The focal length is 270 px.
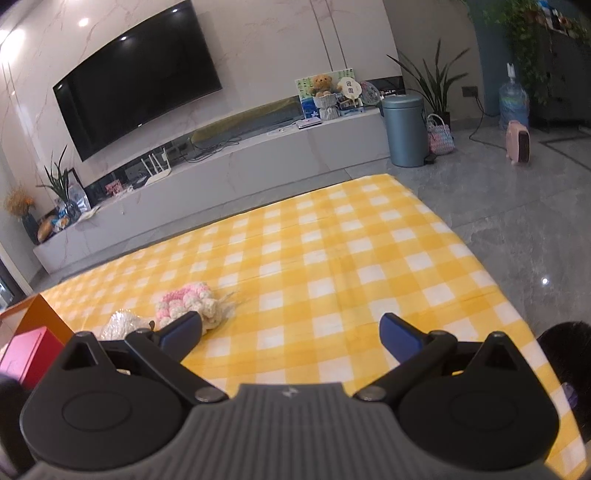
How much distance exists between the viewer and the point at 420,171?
1402 millimetres

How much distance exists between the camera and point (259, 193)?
171.3 cm

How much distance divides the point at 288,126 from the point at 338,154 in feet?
1.296

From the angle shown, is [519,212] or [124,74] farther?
[124,74]

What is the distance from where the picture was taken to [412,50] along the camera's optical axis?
146.1 cm

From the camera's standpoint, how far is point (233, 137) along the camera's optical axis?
1.783 m

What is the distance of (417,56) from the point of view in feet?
4.883

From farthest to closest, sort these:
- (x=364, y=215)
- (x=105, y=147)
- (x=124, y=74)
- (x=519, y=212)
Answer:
(x=105, y=147), (x=124, y=74), (x=519, y=212), (x=364, y=215)

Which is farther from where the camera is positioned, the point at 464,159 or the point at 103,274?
the point at 464,159

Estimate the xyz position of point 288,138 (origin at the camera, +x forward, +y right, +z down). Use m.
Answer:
(1.568, -0.023, -0.657)

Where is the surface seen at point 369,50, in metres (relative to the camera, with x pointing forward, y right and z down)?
(1.471, 0.523, -1.345)

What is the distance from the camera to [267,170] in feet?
5.478

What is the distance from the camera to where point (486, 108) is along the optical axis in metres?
1.682

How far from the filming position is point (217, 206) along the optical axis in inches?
69.36

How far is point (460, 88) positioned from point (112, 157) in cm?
278.1

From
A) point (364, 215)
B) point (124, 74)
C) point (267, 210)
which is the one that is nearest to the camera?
point (364, 215)

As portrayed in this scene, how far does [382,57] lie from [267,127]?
0.966 m

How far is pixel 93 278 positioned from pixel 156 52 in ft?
5.129

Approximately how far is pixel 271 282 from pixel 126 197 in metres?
1.776

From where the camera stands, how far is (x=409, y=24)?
1.346 m

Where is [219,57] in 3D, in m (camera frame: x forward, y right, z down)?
(1.442, -0.475, -1.244)

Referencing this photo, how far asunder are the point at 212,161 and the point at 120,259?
1188 millimetres

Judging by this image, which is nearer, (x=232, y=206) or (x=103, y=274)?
(x=103, y=274)
